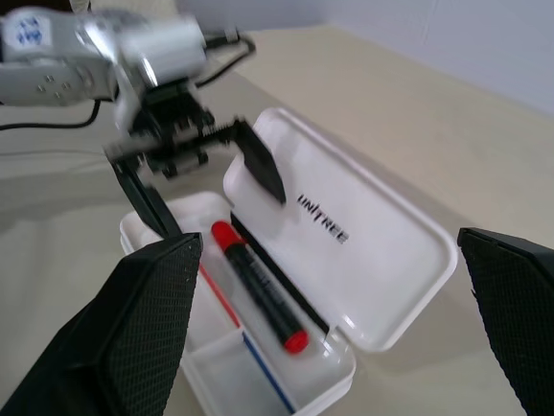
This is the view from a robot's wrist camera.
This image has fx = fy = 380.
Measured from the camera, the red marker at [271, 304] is 25.2 cm away.
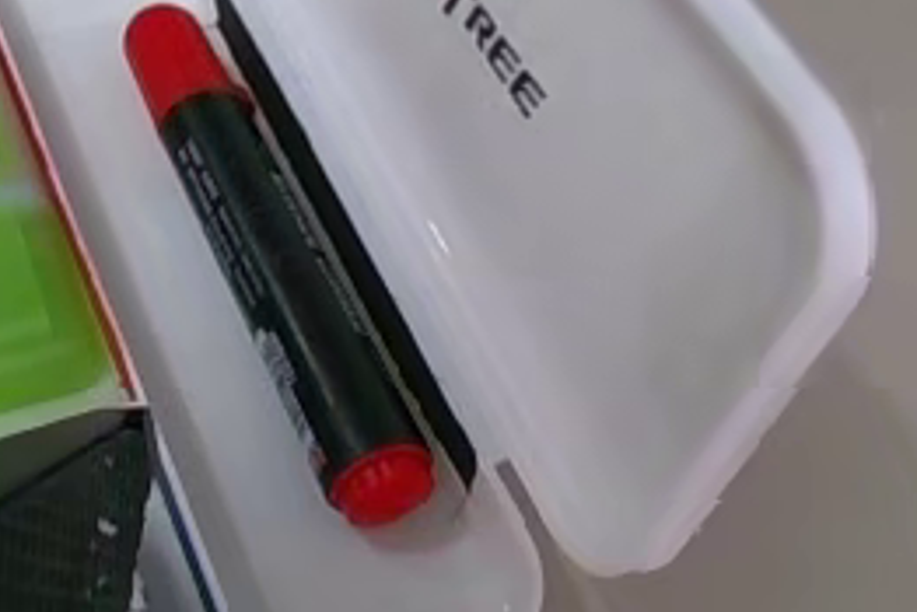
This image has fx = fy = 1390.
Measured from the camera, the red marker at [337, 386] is 22.5 cm away.
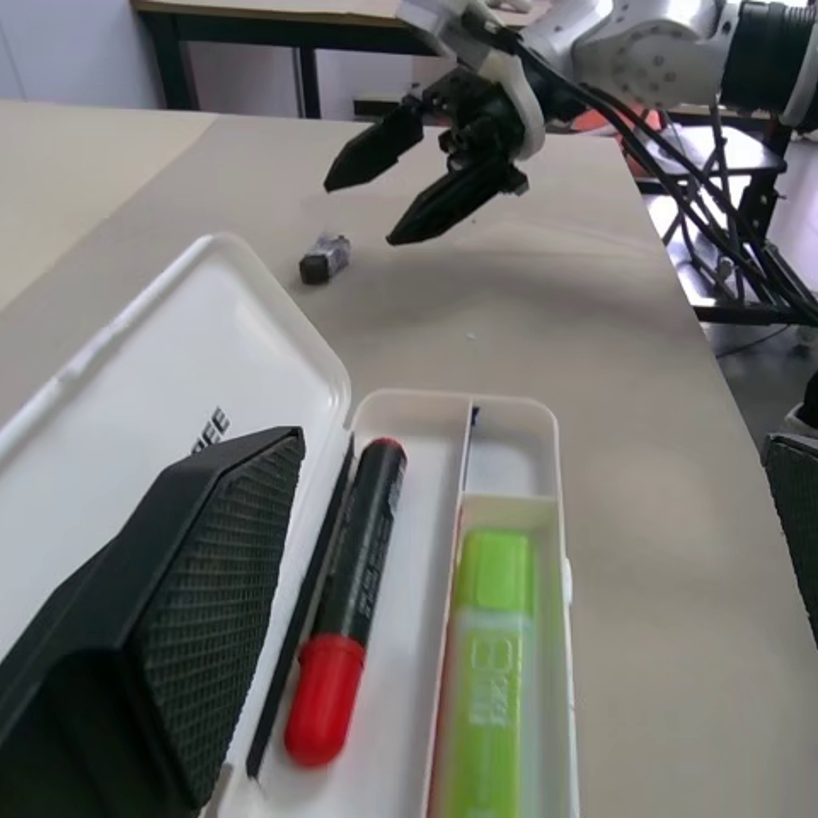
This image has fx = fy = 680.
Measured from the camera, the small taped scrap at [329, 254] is 37.6 cm away.
